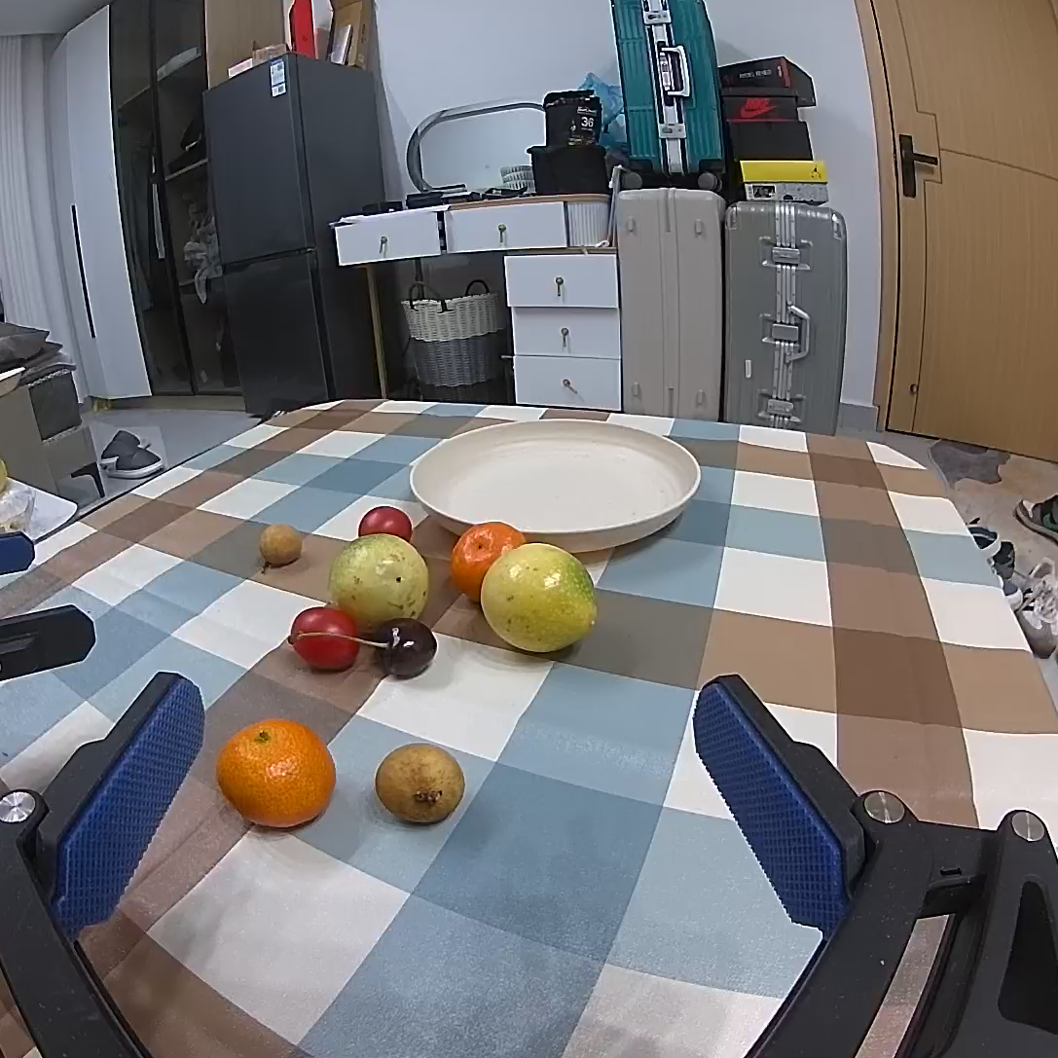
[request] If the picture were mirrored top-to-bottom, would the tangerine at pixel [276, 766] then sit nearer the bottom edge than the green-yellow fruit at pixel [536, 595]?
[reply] no
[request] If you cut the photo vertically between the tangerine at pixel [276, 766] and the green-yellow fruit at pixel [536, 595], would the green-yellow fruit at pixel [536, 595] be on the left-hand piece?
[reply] no
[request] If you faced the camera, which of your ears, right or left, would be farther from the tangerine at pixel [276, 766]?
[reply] left
